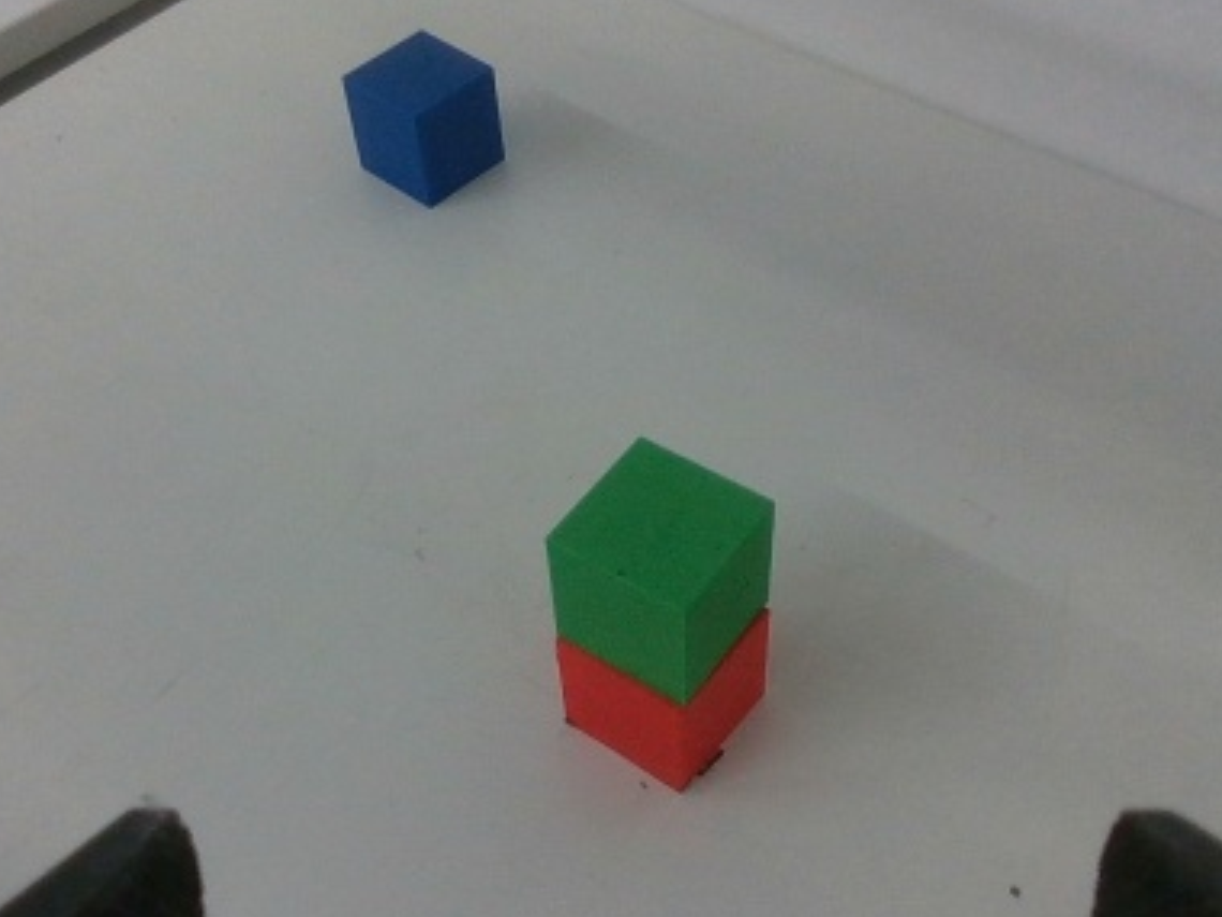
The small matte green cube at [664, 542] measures 2.6 inches across.
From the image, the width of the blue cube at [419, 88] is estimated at 2.9 inches.
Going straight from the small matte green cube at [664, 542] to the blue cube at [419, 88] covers 12.4 inches.
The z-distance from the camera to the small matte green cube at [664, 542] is 16.9 inches.
